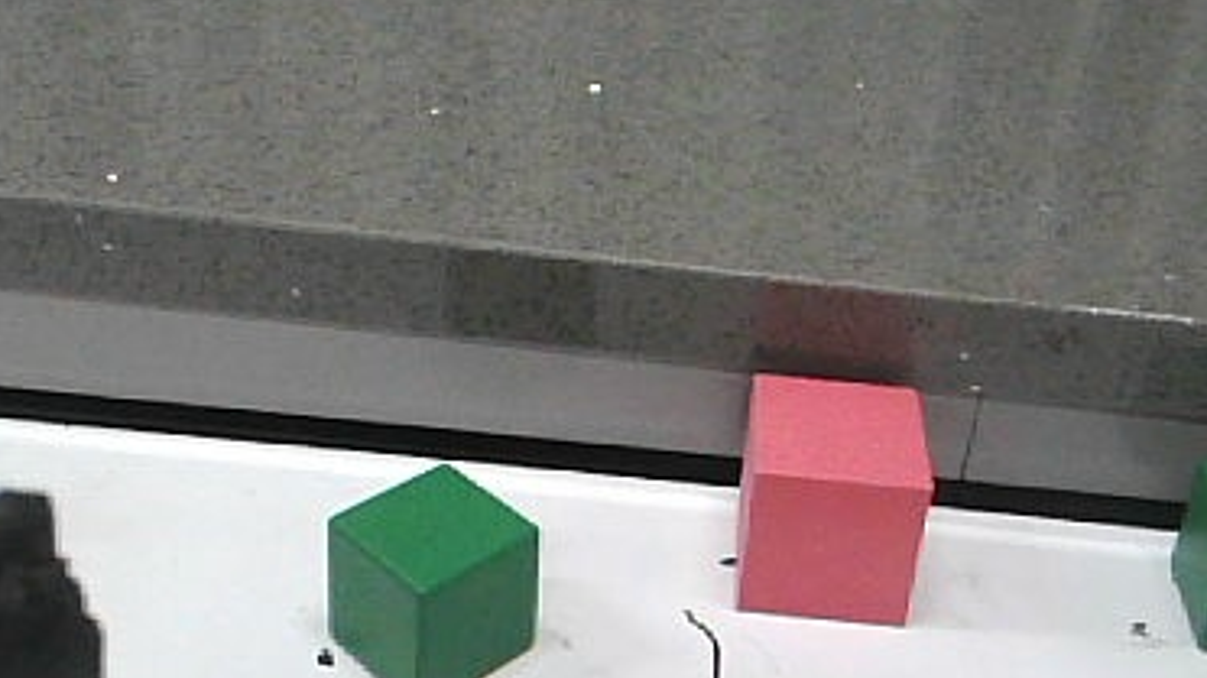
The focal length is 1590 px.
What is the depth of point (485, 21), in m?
0.750
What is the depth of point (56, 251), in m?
0.570
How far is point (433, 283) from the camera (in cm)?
57.1
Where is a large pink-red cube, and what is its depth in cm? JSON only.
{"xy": [838, 481], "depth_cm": 51.7}
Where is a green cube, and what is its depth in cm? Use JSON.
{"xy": [433, 562], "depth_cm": 47.8}
